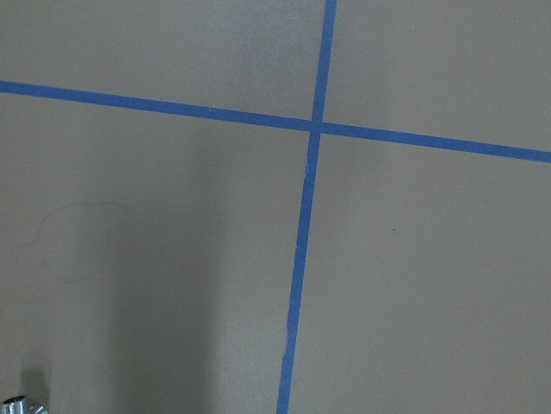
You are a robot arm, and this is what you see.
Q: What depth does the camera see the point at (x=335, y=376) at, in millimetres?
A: About 357 mm
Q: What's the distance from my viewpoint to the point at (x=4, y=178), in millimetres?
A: About 342 mm
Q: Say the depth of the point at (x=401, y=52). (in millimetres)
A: About 364 mm
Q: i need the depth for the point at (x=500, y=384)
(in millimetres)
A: About 366 mm
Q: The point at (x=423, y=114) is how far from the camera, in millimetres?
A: About 365 mm
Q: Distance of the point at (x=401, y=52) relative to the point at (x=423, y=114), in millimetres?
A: About 60 mm
